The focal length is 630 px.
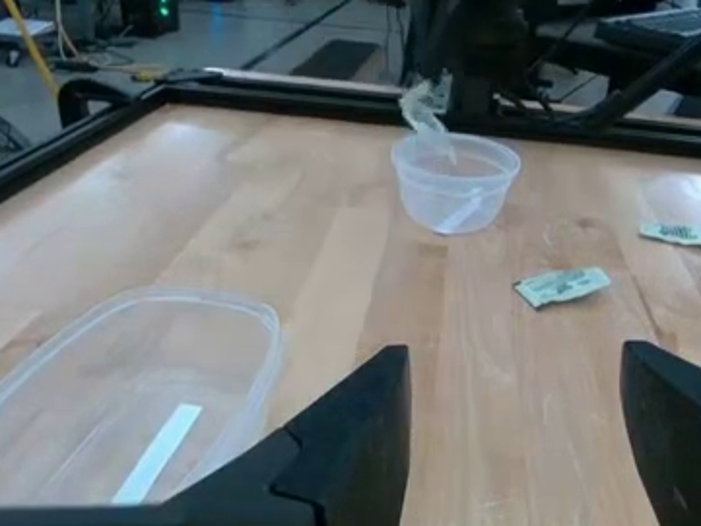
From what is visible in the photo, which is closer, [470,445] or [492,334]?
[470,445]

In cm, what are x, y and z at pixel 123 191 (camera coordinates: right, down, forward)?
(-18.7, -6.1, 56.5)

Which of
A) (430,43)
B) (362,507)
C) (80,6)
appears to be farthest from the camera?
(80,6)

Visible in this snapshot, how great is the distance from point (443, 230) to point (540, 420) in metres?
0.219

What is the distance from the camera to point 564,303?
0.419 m

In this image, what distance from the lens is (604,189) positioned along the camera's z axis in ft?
1.957

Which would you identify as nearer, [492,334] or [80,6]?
[492,334]

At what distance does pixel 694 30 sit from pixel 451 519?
91.0cm

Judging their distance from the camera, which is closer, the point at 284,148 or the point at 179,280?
the point at 179,280

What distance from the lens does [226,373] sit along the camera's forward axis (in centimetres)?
35.9

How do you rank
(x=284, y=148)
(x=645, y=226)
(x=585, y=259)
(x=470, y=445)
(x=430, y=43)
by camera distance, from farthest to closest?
(x=284, y=148), (x=645, y=226), (x=585, y=259), (x=430, y=43), (x=470, y=445)

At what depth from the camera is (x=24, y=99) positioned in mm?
3207

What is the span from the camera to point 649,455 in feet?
0.289

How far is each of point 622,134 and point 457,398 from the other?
1.621 feet

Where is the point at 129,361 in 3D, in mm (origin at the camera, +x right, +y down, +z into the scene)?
(-119, 54, 369)

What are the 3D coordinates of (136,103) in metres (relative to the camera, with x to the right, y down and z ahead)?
(-0.229, -0.175, 0.731)

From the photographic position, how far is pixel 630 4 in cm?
118.8

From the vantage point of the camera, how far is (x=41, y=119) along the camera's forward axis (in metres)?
2.972

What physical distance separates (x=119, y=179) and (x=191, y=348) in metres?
0.264

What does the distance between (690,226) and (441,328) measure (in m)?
0.290

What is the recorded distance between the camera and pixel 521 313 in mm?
410

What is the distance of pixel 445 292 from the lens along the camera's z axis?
1.414 feet

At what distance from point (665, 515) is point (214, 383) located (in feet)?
0.966
